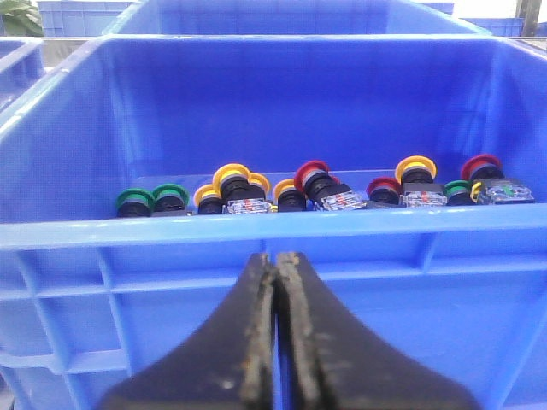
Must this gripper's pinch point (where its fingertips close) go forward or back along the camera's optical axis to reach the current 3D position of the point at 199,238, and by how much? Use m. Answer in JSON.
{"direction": "forward", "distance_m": 0.041}

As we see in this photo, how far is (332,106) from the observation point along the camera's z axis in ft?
1.484

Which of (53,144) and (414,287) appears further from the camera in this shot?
(53,144)

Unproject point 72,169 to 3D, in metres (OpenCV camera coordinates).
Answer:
(-0.148, -0.013, 0.312)

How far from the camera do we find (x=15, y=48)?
1.328 ft

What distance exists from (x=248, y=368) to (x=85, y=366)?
0.165m

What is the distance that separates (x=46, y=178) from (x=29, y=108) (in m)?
0.045

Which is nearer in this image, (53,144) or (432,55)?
(53,144)

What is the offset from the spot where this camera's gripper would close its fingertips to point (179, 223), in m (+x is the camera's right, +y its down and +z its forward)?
(-0.036, -0.019, 0.046)

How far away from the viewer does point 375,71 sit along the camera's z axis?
0.442 meters

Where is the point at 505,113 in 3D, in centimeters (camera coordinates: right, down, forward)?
(23.7, -7.6, 43.5)

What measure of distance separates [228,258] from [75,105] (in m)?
0.223

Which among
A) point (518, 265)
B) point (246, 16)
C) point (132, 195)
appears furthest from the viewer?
point (246, 16)

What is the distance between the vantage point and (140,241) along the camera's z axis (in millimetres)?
155

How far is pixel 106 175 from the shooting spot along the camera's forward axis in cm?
38.9

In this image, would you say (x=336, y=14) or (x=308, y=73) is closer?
(x=308, y=73)

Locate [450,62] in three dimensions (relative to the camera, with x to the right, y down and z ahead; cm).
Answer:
(18.7, -13.2, 44.8)

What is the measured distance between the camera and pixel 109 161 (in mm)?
402

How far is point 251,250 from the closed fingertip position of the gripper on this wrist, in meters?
0.054

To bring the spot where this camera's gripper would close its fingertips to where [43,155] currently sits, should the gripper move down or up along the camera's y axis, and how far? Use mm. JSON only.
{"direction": "up", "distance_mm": 53}

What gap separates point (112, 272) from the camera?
0.168 metres

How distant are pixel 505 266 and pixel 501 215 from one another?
0.028 meters

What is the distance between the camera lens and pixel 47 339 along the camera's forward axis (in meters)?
0.183

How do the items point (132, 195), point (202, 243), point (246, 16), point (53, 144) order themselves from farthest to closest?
point (246, 16) → point (132, 195) → point (53, 144) → point (202, 243)

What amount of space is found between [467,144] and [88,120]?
408 millimetres

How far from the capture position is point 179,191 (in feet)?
1.359

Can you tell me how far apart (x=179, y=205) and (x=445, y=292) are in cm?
26.4
